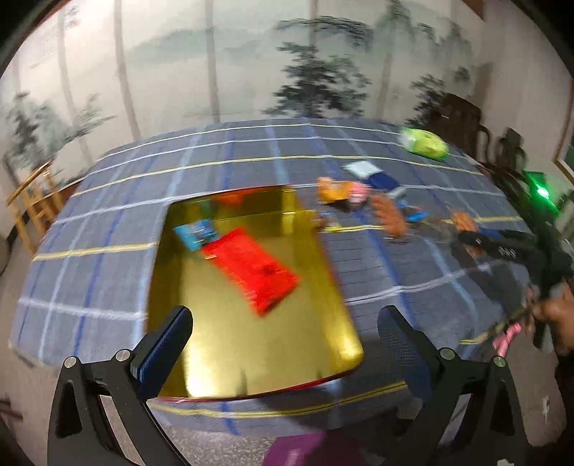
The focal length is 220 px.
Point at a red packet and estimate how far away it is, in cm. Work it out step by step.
Pixel: (253, 269)
Endpoints: (233, 282), (267, 251)
Apparent size = √((267 − 233)² + (282 − 251)²) = 46 px
True size ≈ 5.3 cm
Distance from the camera = focal length × true size / apparent size = 220 × 5.3 / 46 = 25.3 cm
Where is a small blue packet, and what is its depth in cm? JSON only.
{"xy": [196, 233], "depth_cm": 26.6}
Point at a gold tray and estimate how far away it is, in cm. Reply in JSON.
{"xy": [251, 344], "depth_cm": 20.2}
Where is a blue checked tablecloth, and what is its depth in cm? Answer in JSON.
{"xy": [108, 200], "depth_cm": 35.5}
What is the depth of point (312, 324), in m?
0.22
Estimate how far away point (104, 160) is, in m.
0.51
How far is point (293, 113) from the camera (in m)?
1.06
